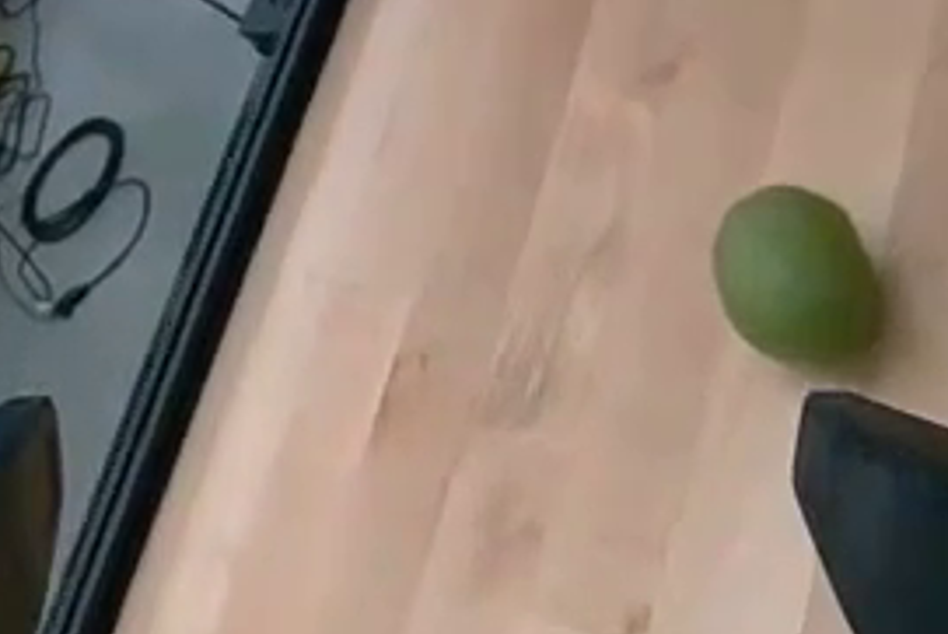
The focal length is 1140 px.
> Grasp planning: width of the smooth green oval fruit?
About 4.4 centimetres.
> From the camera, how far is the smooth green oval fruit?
About 34.0 centimetres.
